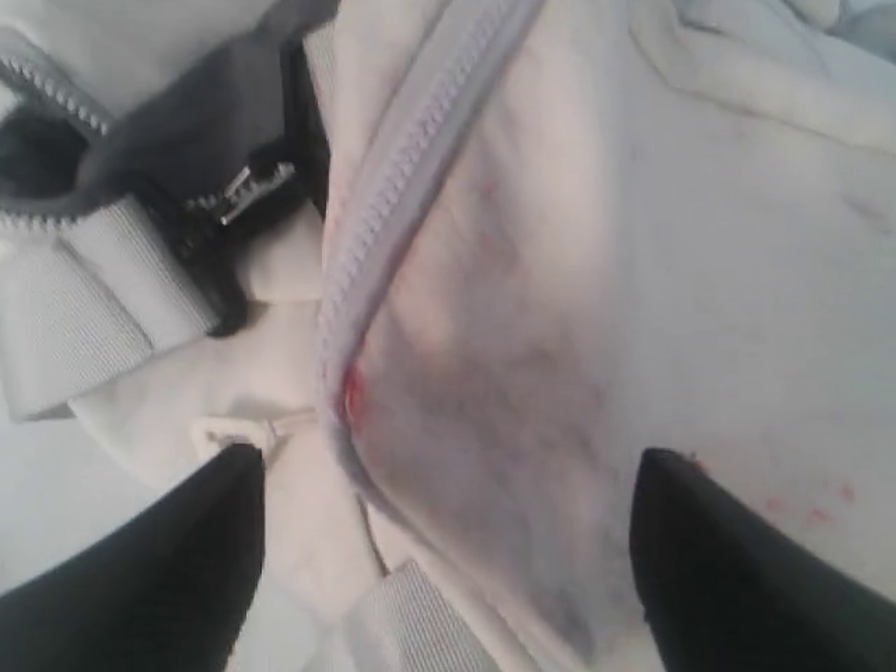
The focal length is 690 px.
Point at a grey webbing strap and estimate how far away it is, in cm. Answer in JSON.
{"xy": [98, 300], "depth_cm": 18.6}
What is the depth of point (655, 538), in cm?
10.9
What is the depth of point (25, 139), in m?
0.20
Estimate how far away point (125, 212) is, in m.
0.18
